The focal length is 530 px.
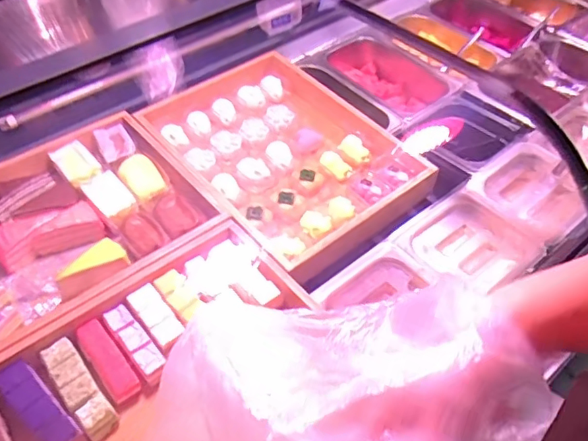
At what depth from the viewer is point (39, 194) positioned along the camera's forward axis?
0.749 meters

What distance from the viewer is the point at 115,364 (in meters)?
0.603

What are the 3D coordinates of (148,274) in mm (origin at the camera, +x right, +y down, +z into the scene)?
(-183, 68, 662)

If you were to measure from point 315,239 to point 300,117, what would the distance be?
1.019ft

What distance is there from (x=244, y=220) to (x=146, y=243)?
0.444 feet

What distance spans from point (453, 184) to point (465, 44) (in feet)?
1.400

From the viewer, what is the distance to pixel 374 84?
1.101m

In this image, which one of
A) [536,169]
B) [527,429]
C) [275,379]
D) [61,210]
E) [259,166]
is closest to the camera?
[527,429]

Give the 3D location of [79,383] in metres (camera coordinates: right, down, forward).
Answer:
(-0.236, 0.180, 0.580)

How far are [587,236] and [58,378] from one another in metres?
0.764

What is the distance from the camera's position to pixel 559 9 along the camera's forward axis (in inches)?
52.18

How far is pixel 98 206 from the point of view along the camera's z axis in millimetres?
727

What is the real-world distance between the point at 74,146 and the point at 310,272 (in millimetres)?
417

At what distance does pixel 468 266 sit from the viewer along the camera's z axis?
0.771 metres

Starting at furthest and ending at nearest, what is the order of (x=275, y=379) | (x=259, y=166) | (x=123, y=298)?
1. (x=259, y=166)
2. (x=123, y=298)
3. (x=275, y=379)

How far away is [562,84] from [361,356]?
105.2cm

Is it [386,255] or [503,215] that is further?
[503,215]

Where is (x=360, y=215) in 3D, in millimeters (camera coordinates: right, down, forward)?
(95, -7, 746)

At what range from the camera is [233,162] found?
2.832 feet

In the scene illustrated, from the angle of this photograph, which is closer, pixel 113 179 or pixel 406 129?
pixel 113 179

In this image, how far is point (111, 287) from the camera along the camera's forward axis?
64.7cm

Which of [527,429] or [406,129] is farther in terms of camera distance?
[406,129]

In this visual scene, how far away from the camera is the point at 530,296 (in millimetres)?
341
